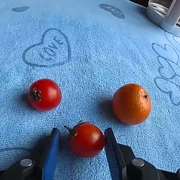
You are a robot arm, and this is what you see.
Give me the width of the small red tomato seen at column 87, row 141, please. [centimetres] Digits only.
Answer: 2.6
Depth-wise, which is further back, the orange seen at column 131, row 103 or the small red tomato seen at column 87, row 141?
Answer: orange
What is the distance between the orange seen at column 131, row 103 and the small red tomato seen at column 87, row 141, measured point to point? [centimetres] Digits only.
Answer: 5.3
